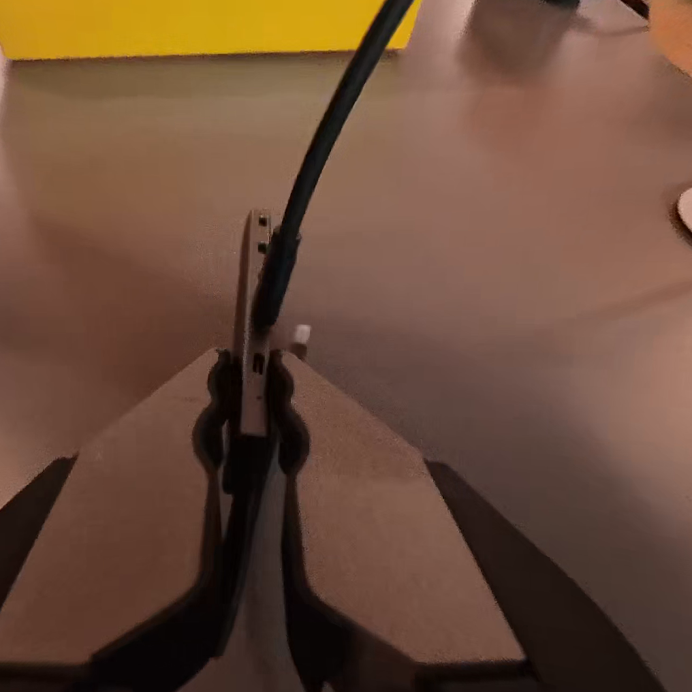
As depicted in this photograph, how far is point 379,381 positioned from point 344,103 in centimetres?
12.3

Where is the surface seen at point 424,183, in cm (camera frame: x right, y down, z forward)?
(3.8, -8.6, 32.3)

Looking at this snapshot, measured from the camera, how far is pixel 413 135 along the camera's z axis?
0.352m

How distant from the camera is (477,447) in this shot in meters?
0.219

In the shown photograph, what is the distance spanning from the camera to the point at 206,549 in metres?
0.073

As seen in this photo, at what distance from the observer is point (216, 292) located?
248mm

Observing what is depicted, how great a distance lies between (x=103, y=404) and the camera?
0.200 meters

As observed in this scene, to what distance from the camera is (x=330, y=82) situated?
377 millimetres

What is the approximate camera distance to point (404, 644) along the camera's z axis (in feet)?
0.212

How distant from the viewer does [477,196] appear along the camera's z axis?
0.323m

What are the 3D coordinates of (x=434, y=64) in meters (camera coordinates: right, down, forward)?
(0.053, -0.186, 0.410)

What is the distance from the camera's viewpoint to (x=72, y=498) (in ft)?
0.256

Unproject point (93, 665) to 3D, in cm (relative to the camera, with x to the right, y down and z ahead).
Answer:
(-2.9, 3.7, 5.5)
